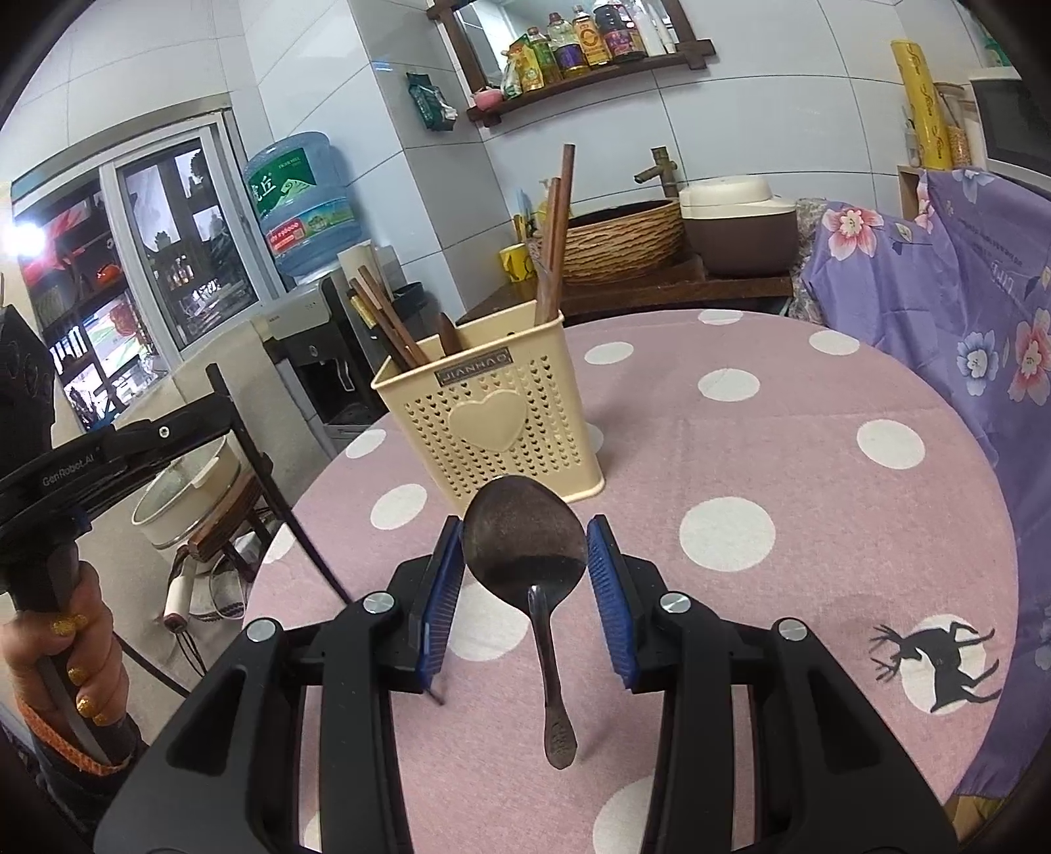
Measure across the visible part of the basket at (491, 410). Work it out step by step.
Physical span: about 13.1 cm
Opposite edges: (407, 438), (578, 394)
Span in the image = sqrt((578 - 407)^2 + (438 - 394)^2) = 177 px
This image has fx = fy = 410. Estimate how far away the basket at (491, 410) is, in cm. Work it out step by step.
Depth = focal length * physical span / span in the image = 410 * 13.1 / 177 = 30.3 cm
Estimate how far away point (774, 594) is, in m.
0.201
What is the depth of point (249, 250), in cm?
94.0
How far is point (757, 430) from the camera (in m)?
0.326
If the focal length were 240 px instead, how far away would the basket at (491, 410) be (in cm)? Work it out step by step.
Depth = focal length * physical span / span in the image = 240 * 13.1 / 177 = 17.8 cm
